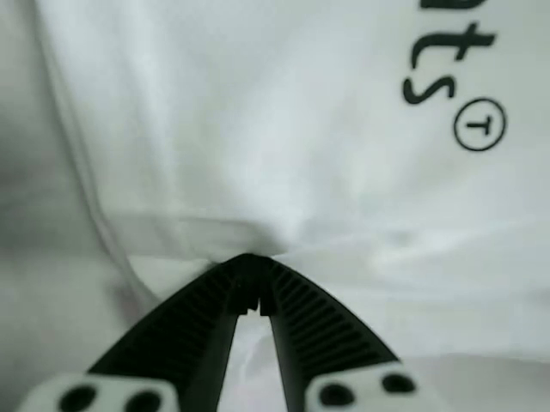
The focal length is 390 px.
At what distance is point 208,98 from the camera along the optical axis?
4.44 inches

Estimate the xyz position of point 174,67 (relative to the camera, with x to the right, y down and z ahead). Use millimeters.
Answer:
(-25, -37, 107)

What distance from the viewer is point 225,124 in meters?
0.116

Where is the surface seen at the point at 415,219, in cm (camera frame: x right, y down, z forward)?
(5.3, 0.6, 13.8)

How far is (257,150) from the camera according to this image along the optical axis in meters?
0.122

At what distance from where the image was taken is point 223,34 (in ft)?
0.342

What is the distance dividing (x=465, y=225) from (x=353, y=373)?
0.085 m

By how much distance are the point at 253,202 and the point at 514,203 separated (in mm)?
92

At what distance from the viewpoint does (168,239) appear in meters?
0.133

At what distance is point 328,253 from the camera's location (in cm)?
14.3

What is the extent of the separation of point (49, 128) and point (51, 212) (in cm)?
3.0

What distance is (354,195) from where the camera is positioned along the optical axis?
13.4 centimetres

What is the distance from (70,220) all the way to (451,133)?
0.431 ft

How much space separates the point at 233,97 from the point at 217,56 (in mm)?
12

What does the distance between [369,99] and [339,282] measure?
0.223 feet

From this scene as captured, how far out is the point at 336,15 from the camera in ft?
0.355

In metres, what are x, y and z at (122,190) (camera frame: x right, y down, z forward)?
(-0.045, -0.003, 0.122)

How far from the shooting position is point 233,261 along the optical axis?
5.21 inches
